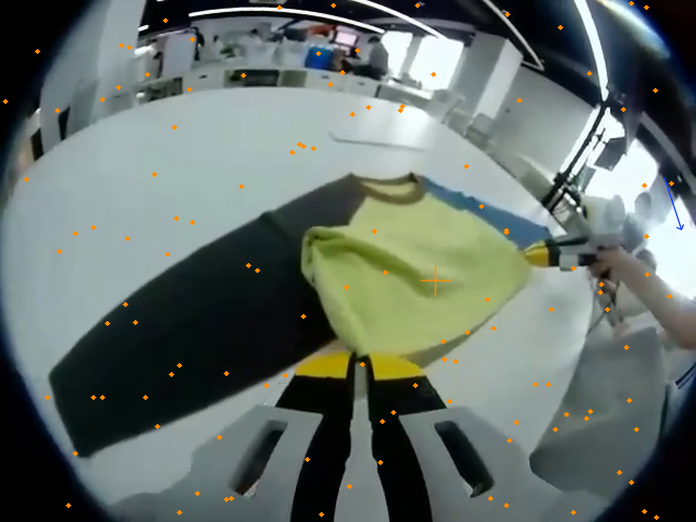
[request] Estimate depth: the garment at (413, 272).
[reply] 204 millimetres
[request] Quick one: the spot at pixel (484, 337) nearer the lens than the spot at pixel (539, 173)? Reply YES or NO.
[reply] YES
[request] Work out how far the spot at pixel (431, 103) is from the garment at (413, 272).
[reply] 2567 millimetres
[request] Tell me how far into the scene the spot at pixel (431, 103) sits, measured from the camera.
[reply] 2019 millimetres
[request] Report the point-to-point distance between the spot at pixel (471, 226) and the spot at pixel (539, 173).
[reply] 2063 millimetres
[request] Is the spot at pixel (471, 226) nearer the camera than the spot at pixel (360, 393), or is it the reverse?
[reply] the spot at pixel (360, 393)
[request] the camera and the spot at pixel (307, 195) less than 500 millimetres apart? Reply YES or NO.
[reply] YES
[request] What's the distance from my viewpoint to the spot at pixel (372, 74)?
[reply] 1970 millimetres
